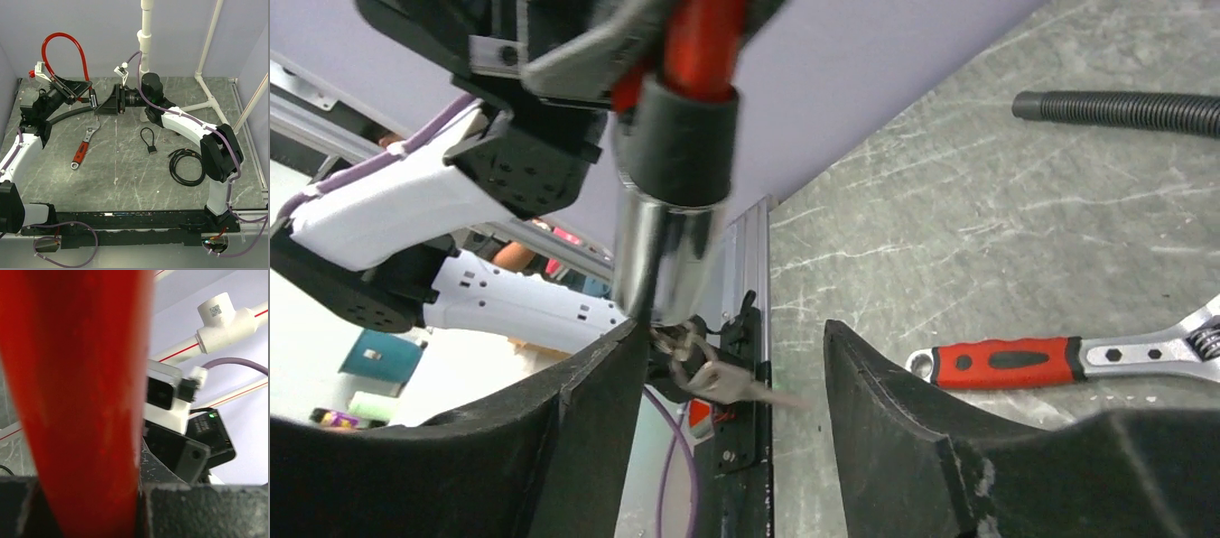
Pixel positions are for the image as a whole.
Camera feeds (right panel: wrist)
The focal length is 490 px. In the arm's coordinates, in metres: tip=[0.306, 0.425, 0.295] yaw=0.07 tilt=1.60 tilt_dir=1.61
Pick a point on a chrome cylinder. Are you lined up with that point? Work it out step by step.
Chrome cylinder: pixel (663, 258)
Where the gripper would land if it went straight down: (1080, 516)
Gap right in the image ≈ 0.019 m, ignoring height (the point only appears left of the landing spot because of the viewpoint)
Gap up in the image ≈ -0.010 m, ignoring height (the point only appears above the landing spot because of the viewpoint)
Image right, in the arm's axes = (cos(yaw), sin(yaw)) = (cos(0.07), sin(0.07)) = (0.998, 0.070)
Image up, in the arm's axes = (-sin(yaw), cos(yaw)) = (-0.070, 0.998)
Move = gap right × image right + gap up × image up = 0.019 × (0.998, 0.070) + (-0.010) × (-0.070, 0.998) = (0.020, -0.009) m
Goal = tip + move = (0.306, 0.425) + (0.020, -0.009) = (0.326, 0.416) m
Length of the move = √(0.020² + (-0.009)²) = 0.022 m
Lined up (within 0.02 m)? 0.022 ≥ 0.02, so no
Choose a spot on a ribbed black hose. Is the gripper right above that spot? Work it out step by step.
Ribbed black hose: pixel (1122, 108)
Where the gripper would land if it went straight down: (1080, 516)
Gap right in the image ≈ 0.149 m
Gap up in the image ≈ 0.248 m
Image right, in the arm's axes = (cos(yaw), sin(yaw)) = (cos(0.07), sin(0.07)) = (0.998, 0.070)
Image up, in the arm's axes = (-sin(yaw), cos(yaw)) = (-0.070, 0.998)
Move = gap right × image right + gap up × image up = 0.149 × (0.998, 0.070) + 0.248 × (-0.070, 0.998) = (0.131, 0.258) m
Goal = tip + move = (0.306, 0.425) + (0.131, 0.258) = (0.437, 0.683) m
Length of the move = √(0.131² + 0.258²) = 0.289 m
Lined up (within 0.02 m)? 0.289 ≥ 0.02, so no
